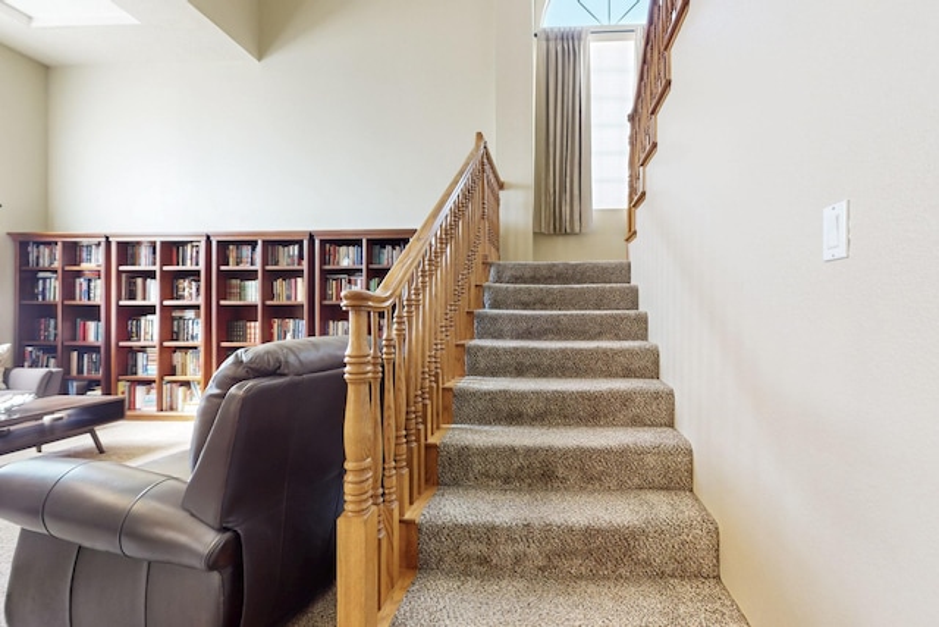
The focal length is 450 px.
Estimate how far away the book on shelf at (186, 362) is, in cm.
448.0
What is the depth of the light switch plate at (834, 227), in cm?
92.1
